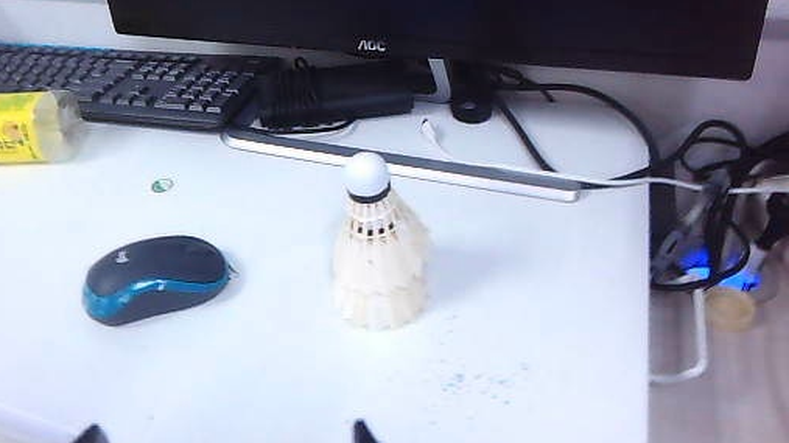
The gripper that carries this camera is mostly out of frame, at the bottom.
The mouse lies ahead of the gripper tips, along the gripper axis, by 28.6 cm.
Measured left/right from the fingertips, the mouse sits 9.7 cm to the left.
